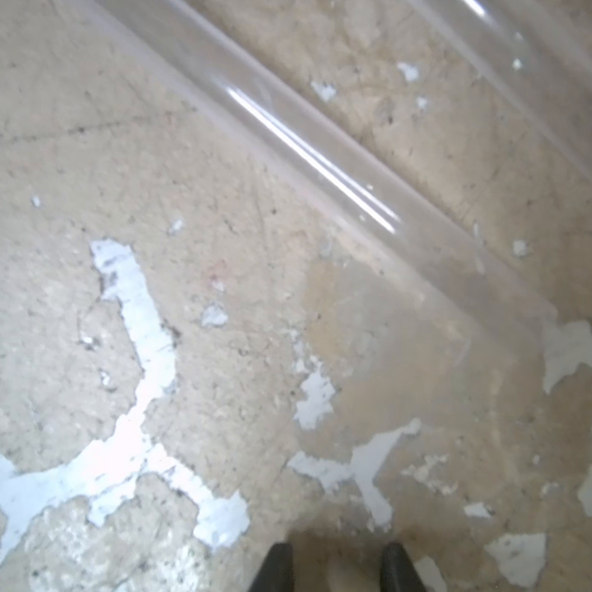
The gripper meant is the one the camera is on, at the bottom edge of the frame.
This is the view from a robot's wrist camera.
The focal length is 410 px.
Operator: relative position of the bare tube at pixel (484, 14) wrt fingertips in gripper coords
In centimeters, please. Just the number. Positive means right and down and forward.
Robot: [3.3, -10.8, 5.2]
